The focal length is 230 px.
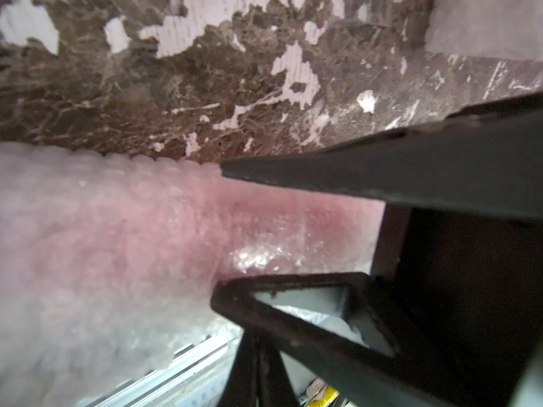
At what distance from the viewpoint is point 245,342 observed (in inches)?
3.08

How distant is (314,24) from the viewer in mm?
121

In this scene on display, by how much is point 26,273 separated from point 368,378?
9.8cm

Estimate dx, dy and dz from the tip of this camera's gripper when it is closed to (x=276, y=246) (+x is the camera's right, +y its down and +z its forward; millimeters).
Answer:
(7, -33, 1)

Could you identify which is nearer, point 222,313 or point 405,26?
point 222,313

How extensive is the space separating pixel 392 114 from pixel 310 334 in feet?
0.62

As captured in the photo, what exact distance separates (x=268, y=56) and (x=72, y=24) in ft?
0.26

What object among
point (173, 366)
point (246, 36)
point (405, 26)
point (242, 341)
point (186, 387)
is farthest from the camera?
point (186, 387)

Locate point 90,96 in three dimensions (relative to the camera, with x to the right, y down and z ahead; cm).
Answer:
(-7.0, -3.9, 8.3)

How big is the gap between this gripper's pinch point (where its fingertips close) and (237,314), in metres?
0.03

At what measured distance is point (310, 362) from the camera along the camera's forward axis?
69 millimetres

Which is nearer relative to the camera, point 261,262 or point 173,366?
point 261,262

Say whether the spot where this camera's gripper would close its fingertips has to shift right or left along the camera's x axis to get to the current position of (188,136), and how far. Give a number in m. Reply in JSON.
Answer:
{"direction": "left", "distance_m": 0.036}

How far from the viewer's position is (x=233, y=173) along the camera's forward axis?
0.07 metres

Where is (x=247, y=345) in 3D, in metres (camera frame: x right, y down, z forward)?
(-0.008, 0.045, 0.077)

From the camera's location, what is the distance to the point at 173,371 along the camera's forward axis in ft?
0.65

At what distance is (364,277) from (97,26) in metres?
0.14

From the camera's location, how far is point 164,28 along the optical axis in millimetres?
87

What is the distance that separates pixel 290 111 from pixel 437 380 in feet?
0.42

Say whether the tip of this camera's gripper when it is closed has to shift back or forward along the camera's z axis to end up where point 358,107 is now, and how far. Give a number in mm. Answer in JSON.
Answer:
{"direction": "forward", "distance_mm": 75}

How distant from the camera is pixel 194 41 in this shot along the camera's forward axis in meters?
0.09

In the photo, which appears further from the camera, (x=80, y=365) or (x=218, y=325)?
(x=218, y=325)

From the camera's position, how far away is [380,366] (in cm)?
6.5

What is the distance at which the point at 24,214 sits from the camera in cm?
5.9

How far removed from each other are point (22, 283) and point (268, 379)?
73 mm

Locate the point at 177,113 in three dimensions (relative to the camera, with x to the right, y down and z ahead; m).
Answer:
(-0.044, -0.039, 0.104)

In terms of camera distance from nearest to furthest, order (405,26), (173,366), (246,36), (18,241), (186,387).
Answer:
(18,241) → (246,36) → (405,26) → (173,366) → (186,387)
